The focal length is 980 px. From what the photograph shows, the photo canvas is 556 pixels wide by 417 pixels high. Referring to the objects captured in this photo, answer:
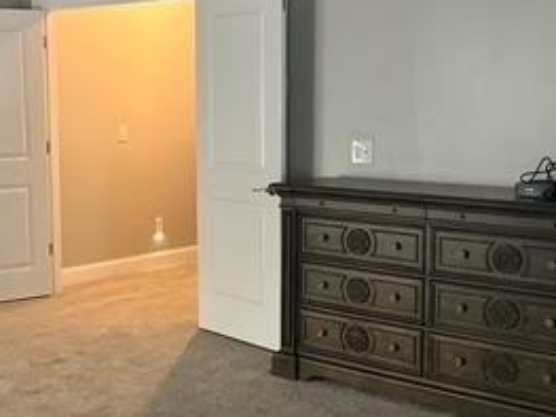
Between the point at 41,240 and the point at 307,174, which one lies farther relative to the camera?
the point at 41,240

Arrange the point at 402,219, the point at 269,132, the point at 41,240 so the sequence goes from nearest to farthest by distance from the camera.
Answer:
the point at 402,219 → the point at 269,132 → the point at 41,240

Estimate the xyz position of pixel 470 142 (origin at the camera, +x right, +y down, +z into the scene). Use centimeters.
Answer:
(88, -31, 478)

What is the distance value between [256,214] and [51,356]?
1.36m

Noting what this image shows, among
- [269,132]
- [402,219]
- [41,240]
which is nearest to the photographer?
[402,219]

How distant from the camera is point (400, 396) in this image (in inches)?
181

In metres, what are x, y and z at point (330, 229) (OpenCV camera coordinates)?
(0.24, 0.10, 4.72)

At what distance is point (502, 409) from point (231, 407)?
1.15 meters

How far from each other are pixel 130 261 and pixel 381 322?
332cm

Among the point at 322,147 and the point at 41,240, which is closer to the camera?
the point at 322,147

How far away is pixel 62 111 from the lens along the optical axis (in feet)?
22.8

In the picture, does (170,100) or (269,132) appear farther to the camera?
(170,100)

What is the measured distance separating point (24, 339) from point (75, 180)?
1819 mm

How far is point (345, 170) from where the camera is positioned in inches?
206

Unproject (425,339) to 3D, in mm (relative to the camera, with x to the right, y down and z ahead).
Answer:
(637, 575, 4473)

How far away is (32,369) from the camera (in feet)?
16.3

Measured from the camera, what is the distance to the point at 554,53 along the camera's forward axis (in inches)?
177

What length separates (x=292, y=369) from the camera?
4.90 m

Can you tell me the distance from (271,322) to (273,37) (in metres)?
1.53

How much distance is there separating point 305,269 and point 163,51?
3.31m

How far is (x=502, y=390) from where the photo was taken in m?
4.28

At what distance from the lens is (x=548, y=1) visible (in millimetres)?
4501

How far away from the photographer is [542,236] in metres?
4.10
